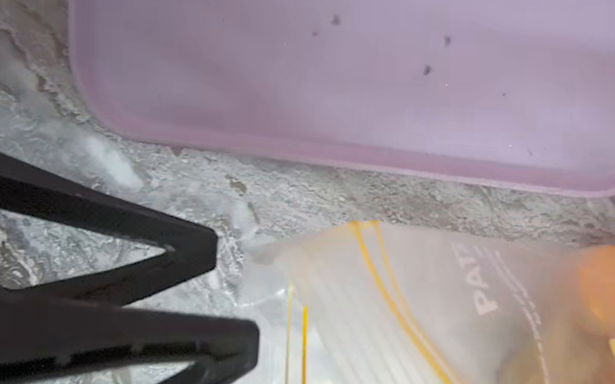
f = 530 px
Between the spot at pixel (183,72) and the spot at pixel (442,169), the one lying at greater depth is the spot at pixel (183,72).
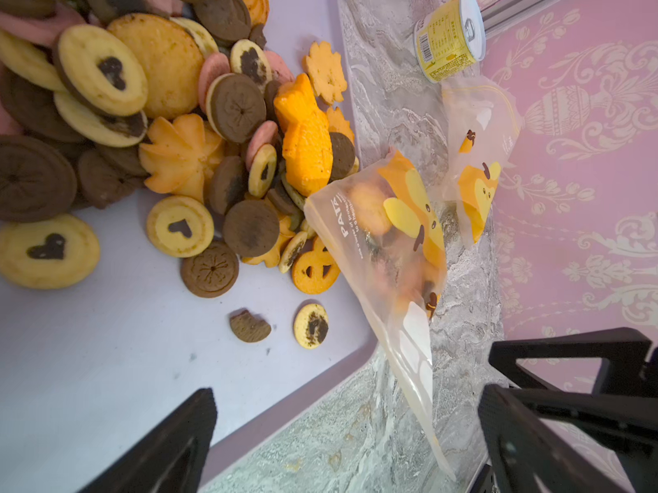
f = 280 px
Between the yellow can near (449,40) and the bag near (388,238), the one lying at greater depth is the yellow can.
